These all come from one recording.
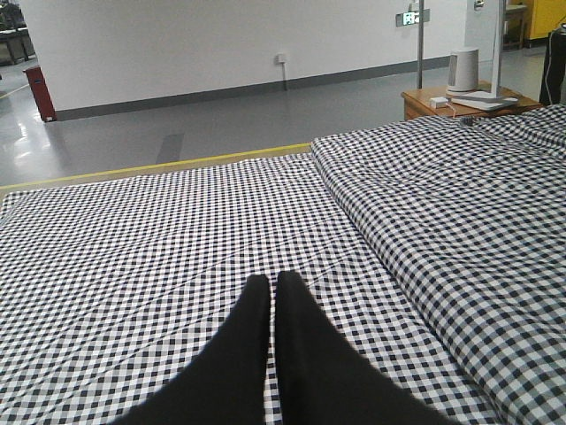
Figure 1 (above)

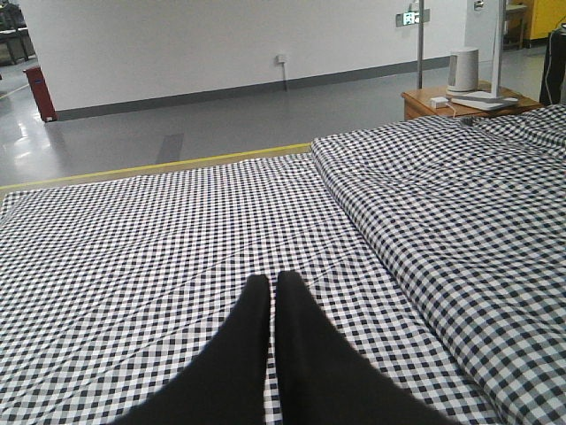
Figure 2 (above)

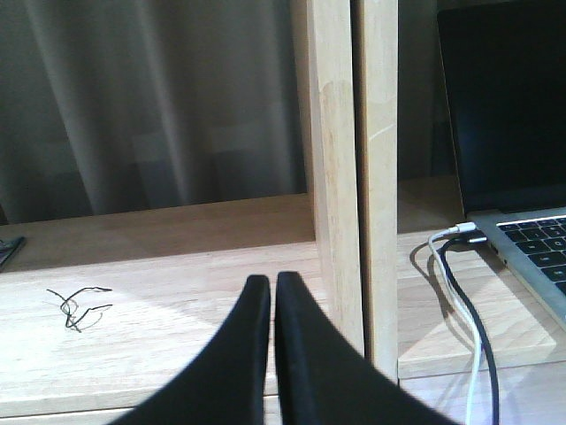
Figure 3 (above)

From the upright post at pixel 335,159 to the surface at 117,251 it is 34.2 centimeters.
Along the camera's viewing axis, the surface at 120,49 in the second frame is 440.0 centimeters out.
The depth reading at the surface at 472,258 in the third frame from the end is 75.2 centimeters.
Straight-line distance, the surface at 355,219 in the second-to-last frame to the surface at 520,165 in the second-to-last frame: 39.9 centimeters.
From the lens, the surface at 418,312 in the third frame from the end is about 75.2 centimeters away.
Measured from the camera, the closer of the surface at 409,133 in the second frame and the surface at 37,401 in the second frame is the surface at 37,401 in the second frame.
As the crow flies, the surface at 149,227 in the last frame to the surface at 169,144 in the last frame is 14.4 centimeters.
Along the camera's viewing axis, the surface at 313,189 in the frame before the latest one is 124.9 centimeters out.
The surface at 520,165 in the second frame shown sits 102.3 centimeters from the camera.
